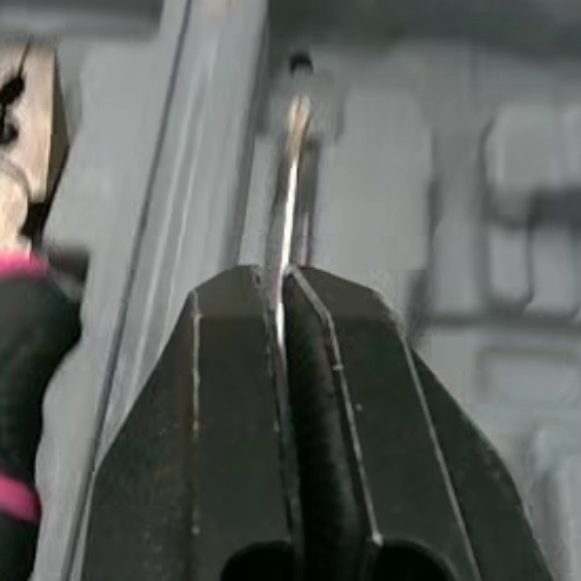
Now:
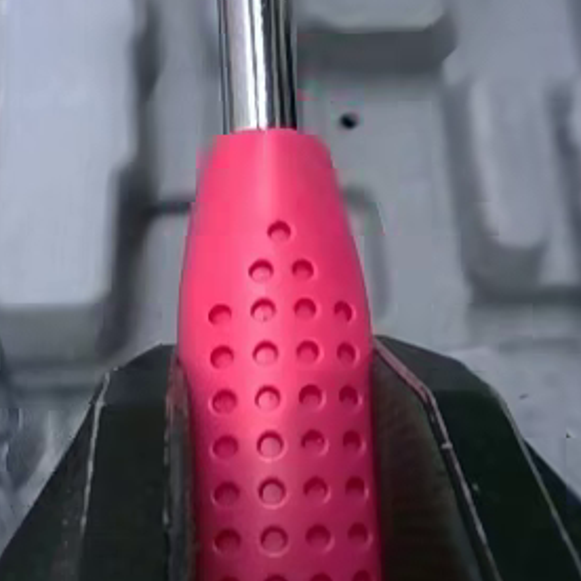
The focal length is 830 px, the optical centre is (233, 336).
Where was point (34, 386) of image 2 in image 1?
hidden
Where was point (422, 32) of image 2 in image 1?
out of view
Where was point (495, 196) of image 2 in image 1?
out of view
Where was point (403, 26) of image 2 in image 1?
out of view
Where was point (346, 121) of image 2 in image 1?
out of view
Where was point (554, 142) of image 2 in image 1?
out of view
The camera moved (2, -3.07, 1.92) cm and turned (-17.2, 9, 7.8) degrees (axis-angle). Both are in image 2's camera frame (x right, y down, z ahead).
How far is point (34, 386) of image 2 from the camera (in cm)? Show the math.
Same point in image 1: hidden, so can't triangulate
Depth ≈ 10.5 cm
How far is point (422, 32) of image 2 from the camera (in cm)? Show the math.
Same point in image 1: out of view, so can't triangulate
Depth ≈ 12.1 cm
